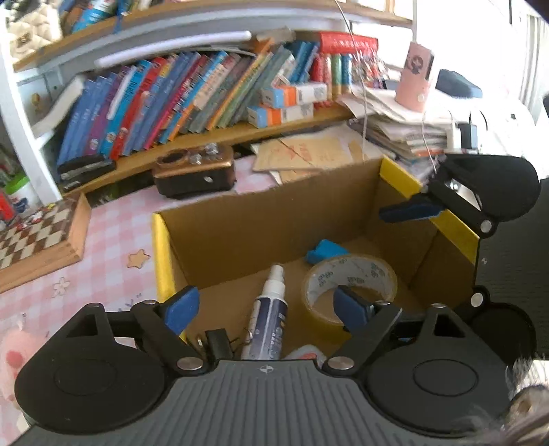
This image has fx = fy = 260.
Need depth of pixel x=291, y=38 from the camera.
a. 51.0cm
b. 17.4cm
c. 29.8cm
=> a.
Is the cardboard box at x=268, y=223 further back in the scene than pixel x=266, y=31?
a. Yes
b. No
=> b.
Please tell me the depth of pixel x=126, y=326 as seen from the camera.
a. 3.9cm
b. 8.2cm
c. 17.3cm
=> b.
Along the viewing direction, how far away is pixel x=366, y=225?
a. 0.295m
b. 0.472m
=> a.
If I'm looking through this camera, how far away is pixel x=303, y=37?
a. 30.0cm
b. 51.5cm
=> b.
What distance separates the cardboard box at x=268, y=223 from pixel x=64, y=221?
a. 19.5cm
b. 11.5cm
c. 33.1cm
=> c.
